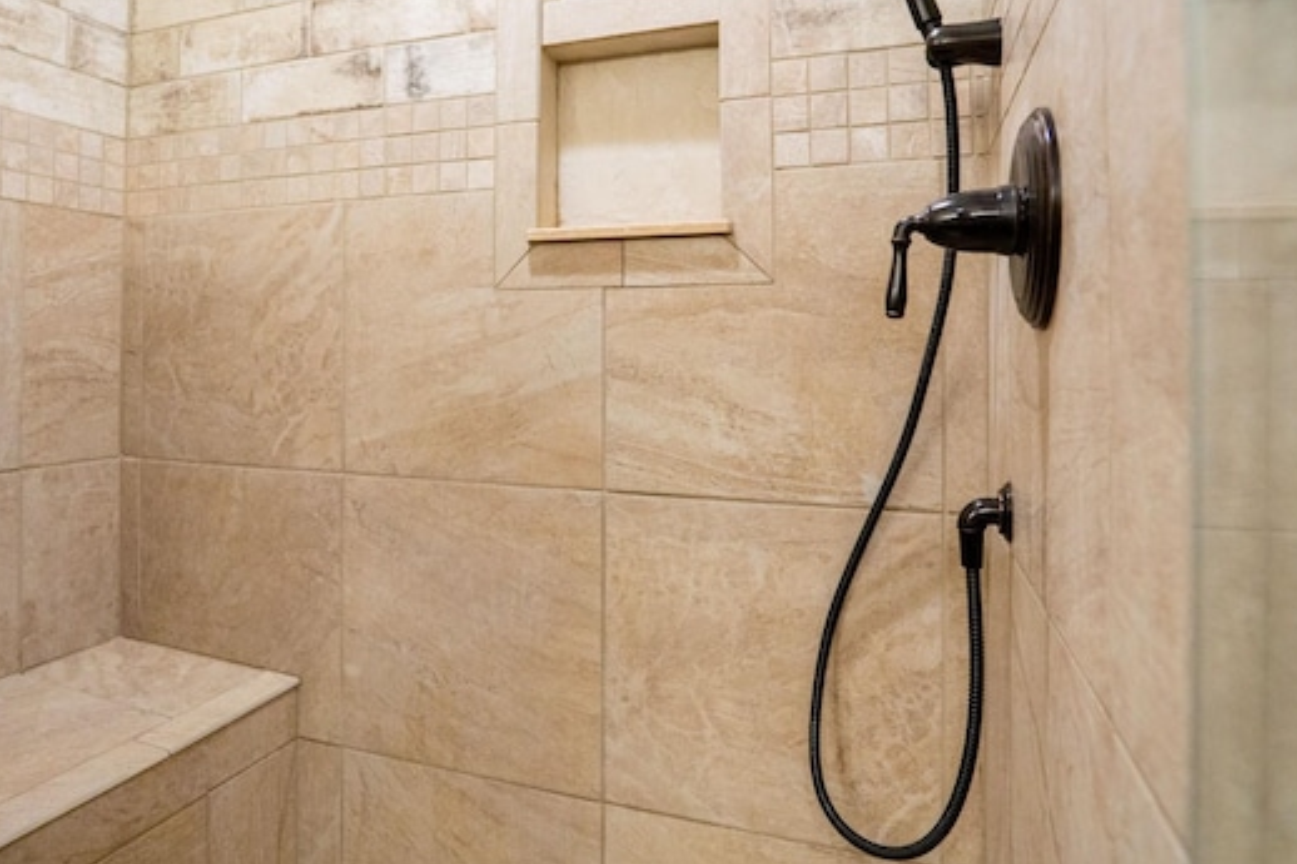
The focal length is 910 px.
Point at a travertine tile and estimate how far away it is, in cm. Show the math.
Pixel: (759, 667)
Opposite edges: (609, 567), (942, 772)
Apparent size = √((942 - 609)² + (772 - 567)²) = 391 px
True size ≈ 49.2 cm
Distance = focal length × true size / apparent size = 910 × 49.2 / 391 = 114.5 cm
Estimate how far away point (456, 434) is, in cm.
131.5
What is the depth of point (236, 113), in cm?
149.5
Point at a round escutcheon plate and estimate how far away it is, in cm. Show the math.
Pixel: (1037, 216)
Opposite edges: (1035, 326), (1037, 108)
Apparent size = √((1037 - 1035)² + (326 - 108)²) = 218 px
True size ≈ 16.0 cm
Distance = focal length × true size / apparent size = 910 × 16.0 / 218 = 66.8 cm
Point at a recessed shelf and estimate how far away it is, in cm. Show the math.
Pixel: (632, 21)
Opposite edges: (542, 33), (719, 11)
Apparent size = √((719 - 542)² + (33 - 11)²) = 178 px
True size ≈ 23.9 cm
Distance = focal length × true size / apparent size = 910 × 23.9 / 178 = 122.2 cm
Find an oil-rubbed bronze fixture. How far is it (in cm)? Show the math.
Pixel: (1000, 224)
Opposite edges: (890, 316), (1057, 169)
Apparent size = √((1057 - 890)² + (316 - 169)²) = 222 px
True size ≈ 17.0 cm
Distance = focal length × true size / apparent size = 910 × 17.0 / 222 = 69.7 cm
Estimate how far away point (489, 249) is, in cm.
129.2
